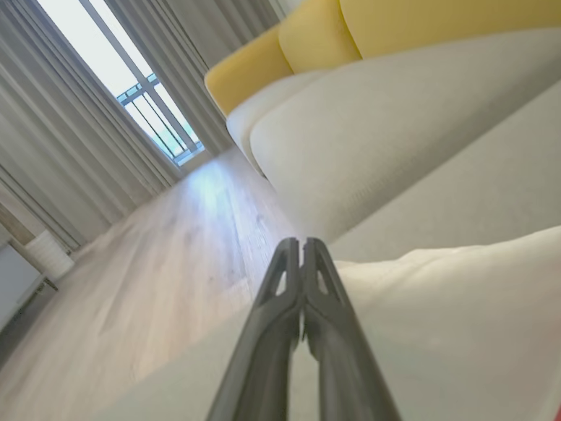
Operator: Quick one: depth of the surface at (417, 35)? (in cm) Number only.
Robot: 105
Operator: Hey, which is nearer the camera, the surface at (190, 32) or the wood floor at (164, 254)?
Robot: wood floor at (164, 254)
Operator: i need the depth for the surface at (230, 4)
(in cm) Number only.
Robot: 319
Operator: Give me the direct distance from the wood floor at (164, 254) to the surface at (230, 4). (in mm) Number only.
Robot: 2450
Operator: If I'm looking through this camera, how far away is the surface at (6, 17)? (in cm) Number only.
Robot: 293
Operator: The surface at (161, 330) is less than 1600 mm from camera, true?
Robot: yes
